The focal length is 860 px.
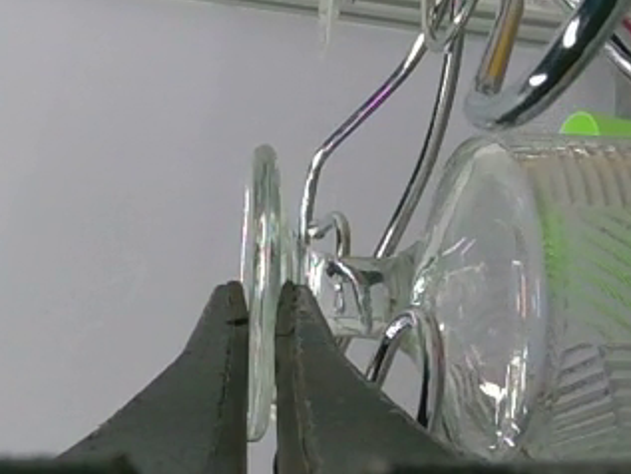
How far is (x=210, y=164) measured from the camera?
2.842 feet

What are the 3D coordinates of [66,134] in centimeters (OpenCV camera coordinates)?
(-25.2, -10.4, 85.4)

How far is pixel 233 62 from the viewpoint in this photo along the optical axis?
907 mm

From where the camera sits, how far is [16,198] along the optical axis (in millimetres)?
826

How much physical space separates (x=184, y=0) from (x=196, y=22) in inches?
1.18

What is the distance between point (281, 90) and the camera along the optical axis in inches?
35.59

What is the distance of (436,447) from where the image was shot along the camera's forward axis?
80 mm

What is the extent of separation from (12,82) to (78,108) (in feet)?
0.24

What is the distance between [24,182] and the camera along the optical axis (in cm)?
83.2

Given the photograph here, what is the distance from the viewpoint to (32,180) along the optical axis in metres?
0.83

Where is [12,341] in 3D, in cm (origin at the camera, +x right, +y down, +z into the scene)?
(-28.0, 9.6, 78.5)

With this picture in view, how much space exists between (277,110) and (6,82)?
280 millimetres

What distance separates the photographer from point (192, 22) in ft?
3.00

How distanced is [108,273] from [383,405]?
0.75m

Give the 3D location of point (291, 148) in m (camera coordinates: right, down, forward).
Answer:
(-0.026, -0.092, 0.886)

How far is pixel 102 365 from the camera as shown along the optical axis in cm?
79.0
